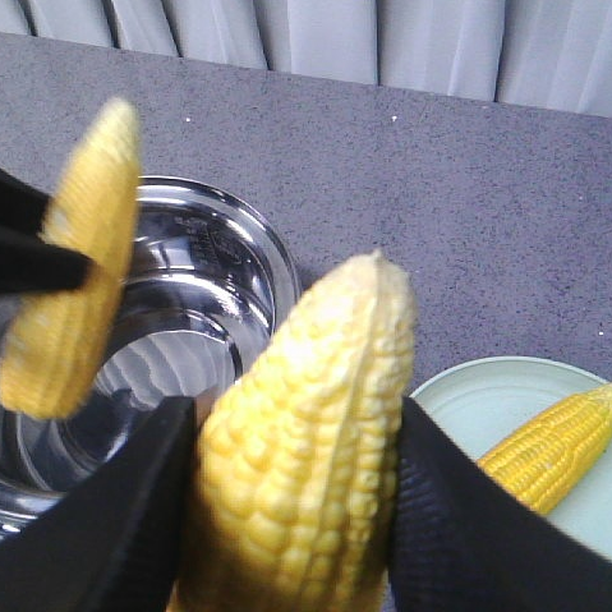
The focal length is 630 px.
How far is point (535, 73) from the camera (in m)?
0.62
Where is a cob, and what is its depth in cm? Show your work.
Location: (49, 366)
Edge pixels: (32, 416), (130, 107)
Span in the image = sqrt((130 - 32)^2 + (416 - 107)^2) = 324 px
Physical span ≈ 19.2 cm
Distance = focal length * physical span / span in the image = 630 * 19.2 / 324 = 37.3 cm
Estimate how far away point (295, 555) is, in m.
0.10
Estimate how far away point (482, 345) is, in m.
0.49
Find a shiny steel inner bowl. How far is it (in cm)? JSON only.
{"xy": [212, 285], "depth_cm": 47.5}
